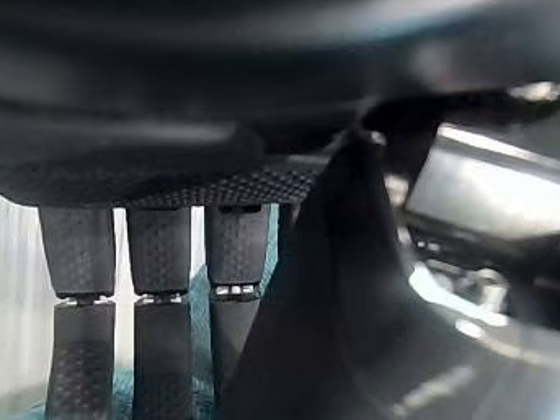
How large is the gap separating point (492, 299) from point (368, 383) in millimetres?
18

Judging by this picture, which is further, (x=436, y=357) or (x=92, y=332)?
(x=92, y=332)

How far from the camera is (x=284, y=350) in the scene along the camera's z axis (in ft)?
0.221

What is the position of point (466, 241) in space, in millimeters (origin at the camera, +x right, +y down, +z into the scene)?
(22, 4, 64)

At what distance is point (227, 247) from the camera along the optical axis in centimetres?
12.8

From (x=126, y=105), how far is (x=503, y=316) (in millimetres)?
49

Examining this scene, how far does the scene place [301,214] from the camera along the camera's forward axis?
0.069 metres

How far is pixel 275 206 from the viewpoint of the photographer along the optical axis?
0.430ft

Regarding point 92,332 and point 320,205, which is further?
point 92,332

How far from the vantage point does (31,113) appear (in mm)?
58

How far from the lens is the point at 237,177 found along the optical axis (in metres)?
0.086

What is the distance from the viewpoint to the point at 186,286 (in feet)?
0.430

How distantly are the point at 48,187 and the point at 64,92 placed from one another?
3.0cm

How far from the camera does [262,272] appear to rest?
13.3cm

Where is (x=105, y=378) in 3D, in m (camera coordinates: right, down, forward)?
(-0.042, 0.041, 0.113)

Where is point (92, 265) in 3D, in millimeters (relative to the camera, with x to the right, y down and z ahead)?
(-49, 14, 124)

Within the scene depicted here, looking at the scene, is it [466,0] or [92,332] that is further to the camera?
[92,332]

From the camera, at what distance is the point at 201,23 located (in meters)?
0.053

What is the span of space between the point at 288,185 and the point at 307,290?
33 mm
